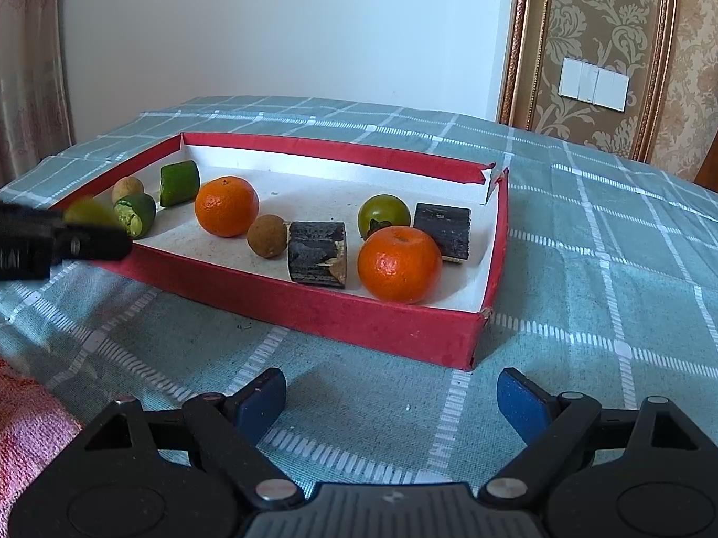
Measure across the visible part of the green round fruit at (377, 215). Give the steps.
Physical size ≈ 3.2 cm
Opposite edges: (357, 222), (406, 206)
Size in pixels = √((406 − 357)² + (222 − 206)²) = 52 px
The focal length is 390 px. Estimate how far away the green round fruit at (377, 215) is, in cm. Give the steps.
Depth = focal length × physical size ÷ size in pixels = 390 × 3.2 ÷ 52 = 24.0 cm
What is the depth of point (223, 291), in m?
0.18
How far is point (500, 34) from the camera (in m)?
0.71
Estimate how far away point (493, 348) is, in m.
0.19
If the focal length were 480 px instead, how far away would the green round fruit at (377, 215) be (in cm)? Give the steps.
Depth = focal length × physical size ÷ size in pixels = 480 × 3.2 ÷ 52 = 29.5 cm
